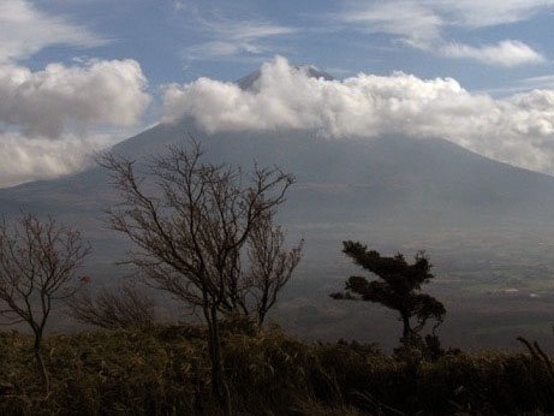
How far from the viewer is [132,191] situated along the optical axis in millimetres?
8128

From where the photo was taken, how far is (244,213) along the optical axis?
32.0 feet

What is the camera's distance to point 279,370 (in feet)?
27.5

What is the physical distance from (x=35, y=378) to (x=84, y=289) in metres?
7.42

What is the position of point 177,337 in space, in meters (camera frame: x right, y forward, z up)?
(-1.45, 9.65, -1.88)

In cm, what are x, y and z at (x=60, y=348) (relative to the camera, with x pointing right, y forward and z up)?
(-283, 867, -183)

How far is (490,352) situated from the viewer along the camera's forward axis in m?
8.28

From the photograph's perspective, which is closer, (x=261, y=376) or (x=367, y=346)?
(x=261, y=376)

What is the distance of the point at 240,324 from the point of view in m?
10.1

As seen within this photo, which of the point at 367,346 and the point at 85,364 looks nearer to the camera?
the point at 85,364

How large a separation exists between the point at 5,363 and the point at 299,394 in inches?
139

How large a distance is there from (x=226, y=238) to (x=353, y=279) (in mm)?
10522

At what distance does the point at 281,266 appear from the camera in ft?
46.9

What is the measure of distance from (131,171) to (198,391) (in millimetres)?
2757

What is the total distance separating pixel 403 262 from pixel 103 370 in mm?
11358

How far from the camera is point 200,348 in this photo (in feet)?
29.0

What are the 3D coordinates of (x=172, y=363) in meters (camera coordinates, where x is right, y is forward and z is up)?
(-1.27, 8.07, -1.89)

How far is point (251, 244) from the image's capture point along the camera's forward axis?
1389 cm

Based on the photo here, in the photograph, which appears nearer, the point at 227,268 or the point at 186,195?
the point at 186,195

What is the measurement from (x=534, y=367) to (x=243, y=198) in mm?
5022

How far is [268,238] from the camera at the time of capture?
14.7 m

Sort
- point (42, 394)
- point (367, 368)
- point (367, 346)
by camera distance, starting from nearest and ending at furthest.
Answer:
point (42, 394), point (367, 368), point (367, 346)

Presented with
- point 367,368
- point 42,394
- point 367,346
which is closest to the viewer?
point 42,394
